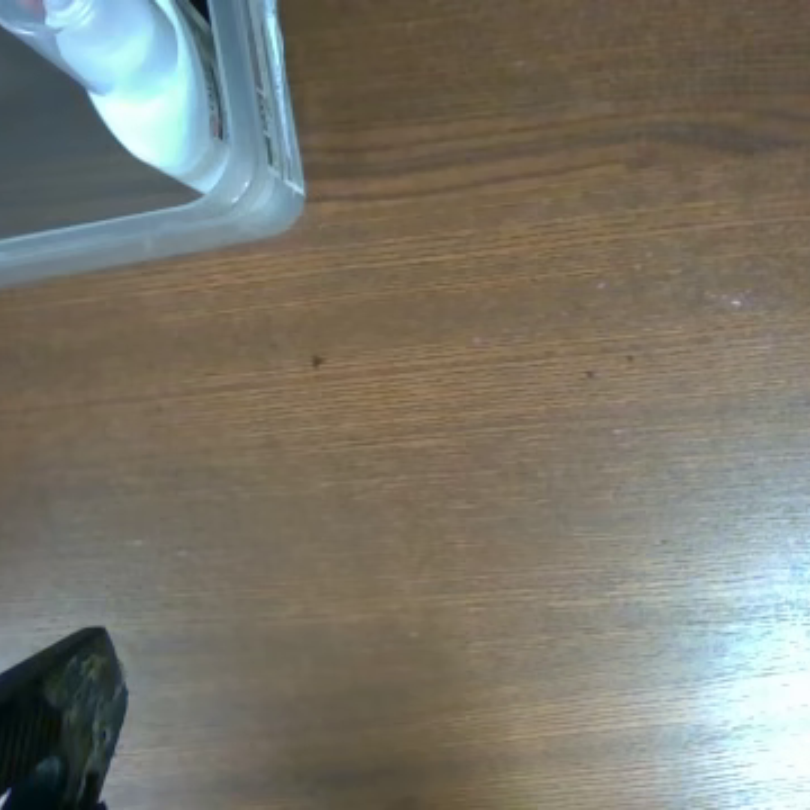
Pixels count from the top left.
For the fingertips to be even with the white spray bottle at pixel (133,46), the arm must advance 0.137 meters.
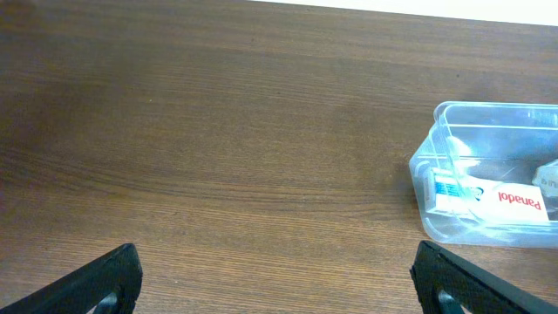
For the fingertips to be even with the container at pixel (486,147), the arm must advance 0.260 meters.
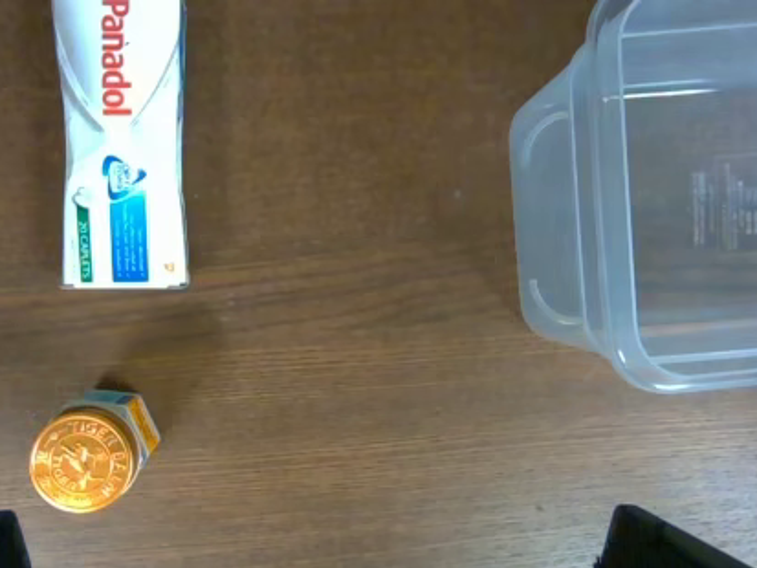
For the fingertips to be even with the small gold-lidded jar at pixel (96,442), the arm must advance 0.110 meters.
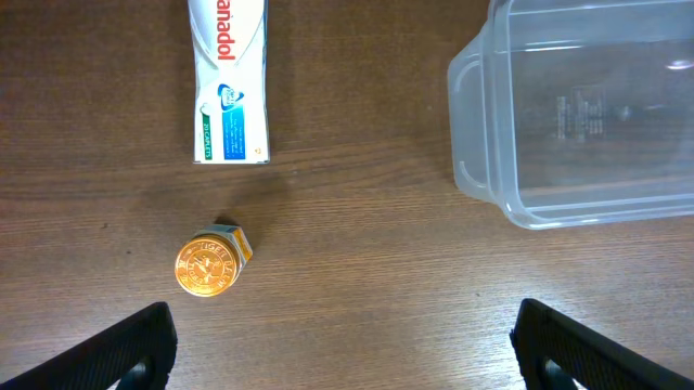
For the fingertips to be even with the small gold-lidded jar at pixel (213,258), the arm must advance 0.109 meters.
